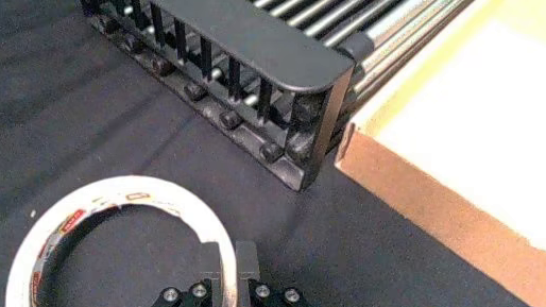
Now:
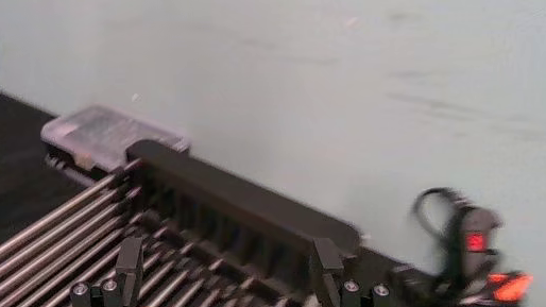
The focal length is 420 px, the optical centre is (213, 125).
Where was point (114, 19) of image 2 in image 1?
out of view
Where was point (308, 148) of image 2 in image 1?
out of view
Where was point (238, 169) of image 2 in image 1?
out of view
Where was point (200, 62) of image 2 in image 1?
out of view
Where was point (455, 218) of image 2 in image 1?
out of view
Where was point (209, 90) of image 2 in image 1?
out of view
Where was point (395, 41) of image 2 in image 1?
out of view
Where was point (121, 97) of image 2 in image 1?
out of view
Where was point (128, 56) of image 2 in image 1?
out of view
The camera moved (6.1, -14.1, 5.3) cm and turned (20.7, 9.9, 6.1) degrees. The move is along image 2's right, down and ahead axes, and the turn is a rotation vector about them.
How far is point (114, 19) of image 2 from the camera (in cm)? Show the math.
Same point in image 1: out of view, so can't triangulate
Depth by eye ≈ 48.0 cm
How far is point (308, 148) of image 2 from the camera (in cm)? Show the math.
Same point in image 1: out of view, so can't triangulate
Depth by eye ≈ 39.0 cm
